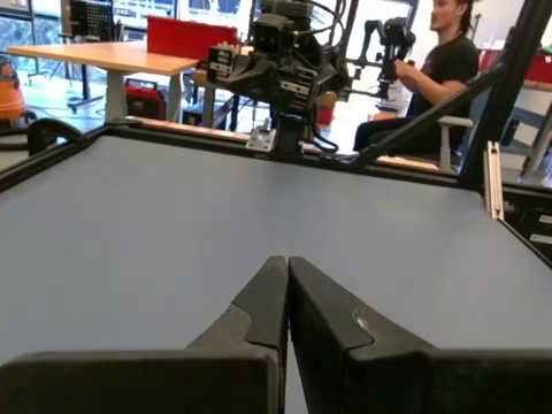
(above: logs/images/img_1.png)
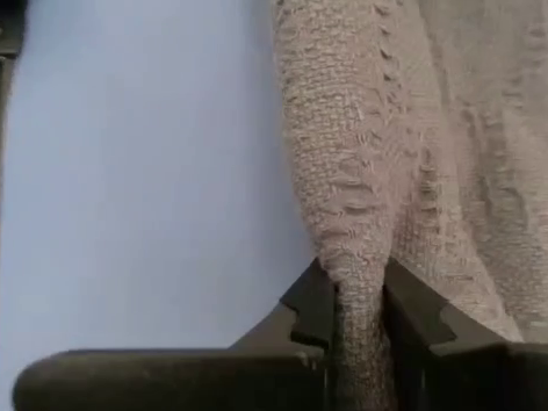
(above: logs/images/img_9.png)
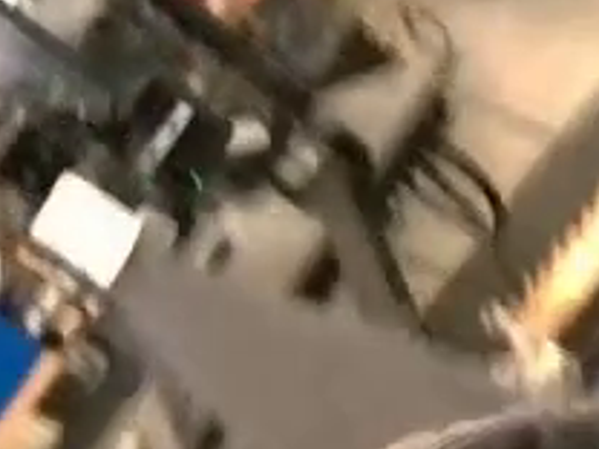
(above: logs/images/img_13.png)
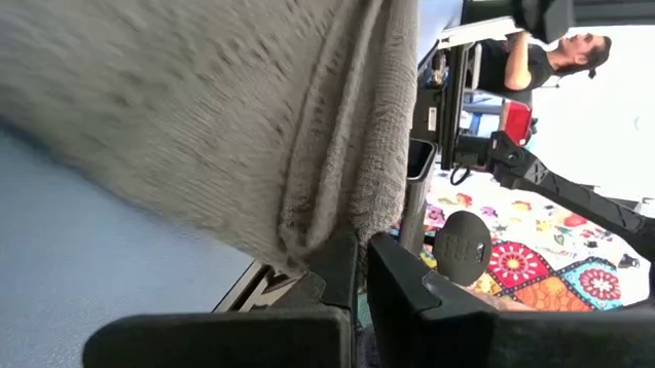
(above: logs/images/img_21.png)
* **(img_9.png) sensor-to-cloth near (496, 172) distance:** 5.3 in
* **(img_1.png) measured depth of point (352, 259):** 17.4 in
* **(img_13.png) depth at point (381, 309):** 31.6 in
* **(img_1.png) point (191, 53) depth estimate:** 86.4 in
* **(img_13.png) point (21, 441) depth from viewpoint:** 87.8 in
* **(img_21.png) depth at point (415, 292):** 2.5 in
